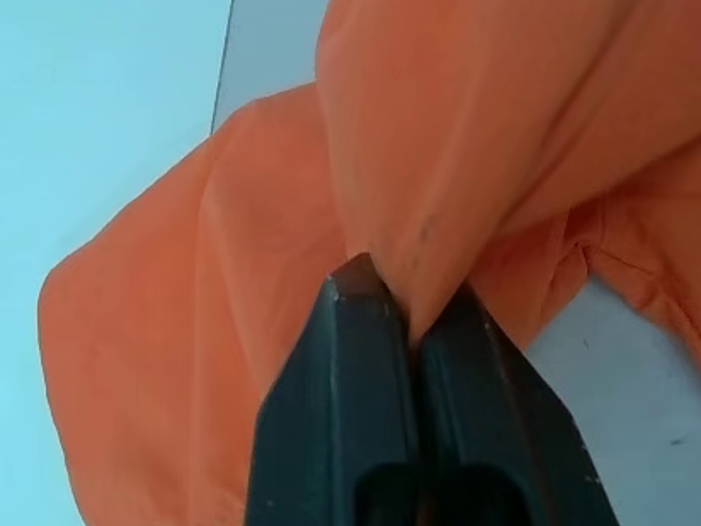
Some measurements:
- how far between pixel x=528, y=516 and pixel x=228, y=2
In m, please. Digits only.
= 0.280
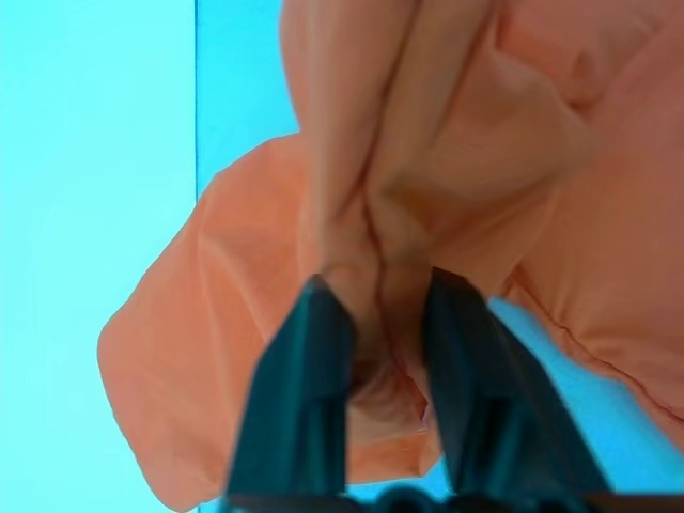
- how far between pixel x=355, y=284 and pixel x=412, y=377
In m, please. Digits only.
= 0.032
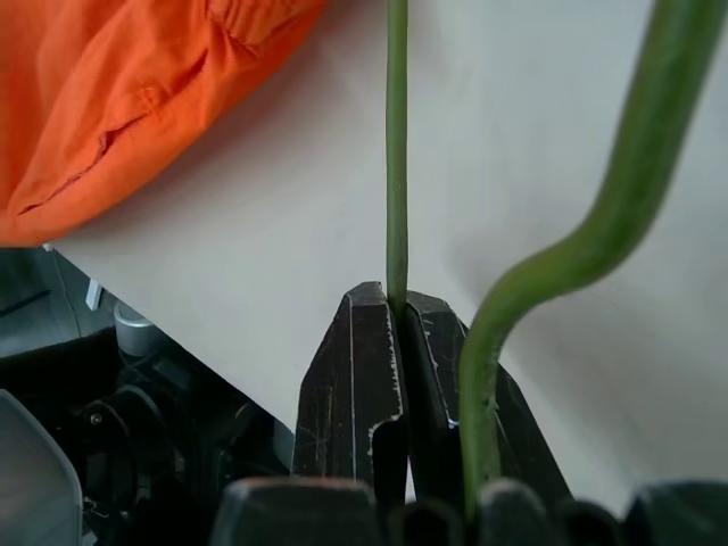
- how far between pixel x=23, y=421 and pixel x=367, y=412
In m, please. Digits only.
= 0.302
